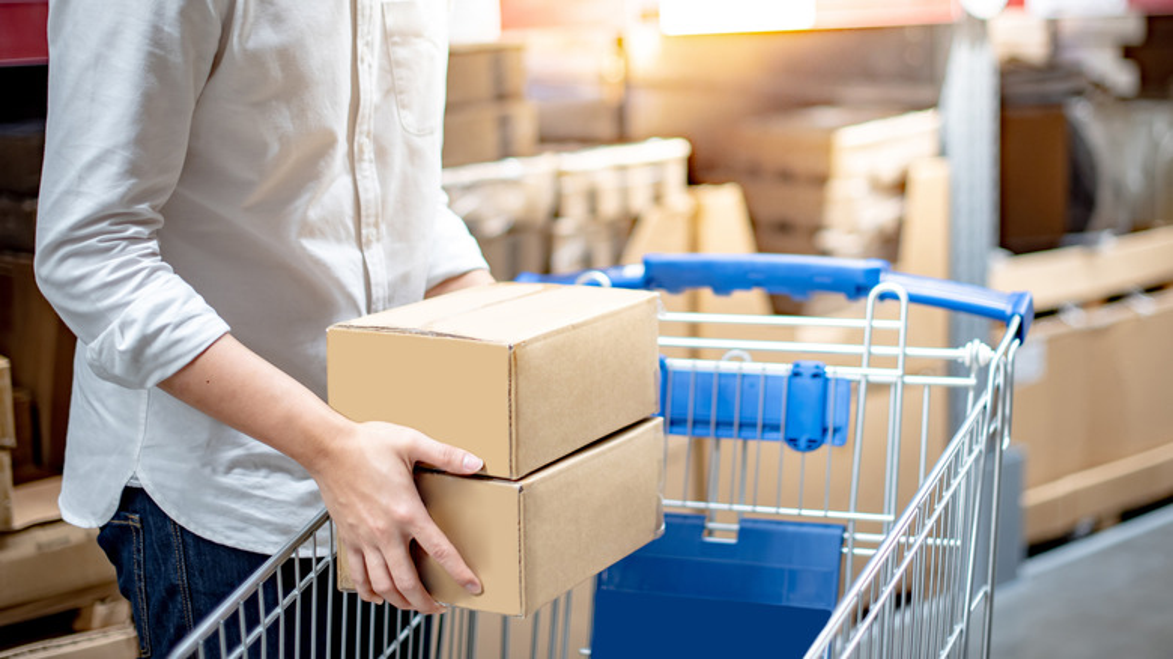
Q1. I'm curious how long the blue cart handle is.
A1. 50 centimetres.

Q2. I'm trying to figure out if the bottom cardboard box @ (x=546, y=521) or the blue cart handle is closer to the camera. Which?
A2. The bottom cardboard box.

